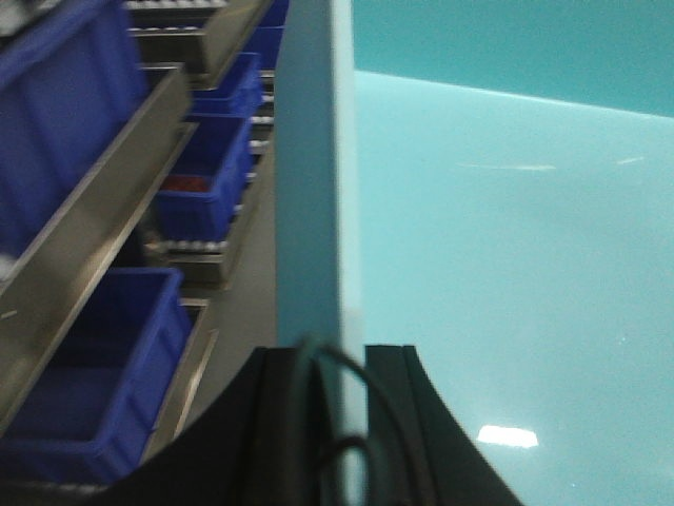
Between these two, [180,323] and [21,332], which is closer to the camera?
[21,332]

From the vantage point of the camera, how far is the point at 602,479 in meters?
0.195

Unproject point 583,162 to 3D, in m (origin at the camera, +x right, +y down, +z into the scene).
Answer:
(0.123, -0.032, 0.248)

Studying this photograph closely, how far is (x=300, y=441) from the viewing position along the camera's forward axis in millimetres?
82

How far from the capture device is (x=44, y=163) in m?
0.553

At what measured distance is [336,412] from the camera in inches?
3.80

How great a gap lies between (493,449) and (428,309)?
59mm

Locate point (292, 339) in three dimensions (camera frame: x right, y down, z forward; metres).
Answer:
(-0.009, 0.032, 0.154)

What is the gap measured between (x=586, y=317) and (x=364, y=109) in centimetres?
13.5

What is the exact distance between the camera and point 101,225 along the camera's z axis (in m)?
0.631

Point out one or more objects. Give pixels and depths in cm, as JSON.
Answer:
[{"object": "pale sky-blue bin", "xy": [506, 232], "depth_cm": 23.4}]

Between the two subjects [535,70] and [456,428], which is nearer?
[456,428]

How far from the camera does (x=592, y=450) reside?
0.203 metres

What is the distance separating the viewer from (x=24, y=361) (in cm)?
51.5

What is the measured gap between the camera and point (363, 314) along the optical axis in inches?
8.86

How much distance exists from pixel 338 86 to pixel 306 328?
59 mm

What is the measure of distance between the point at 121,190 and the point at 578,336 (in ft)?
1.945
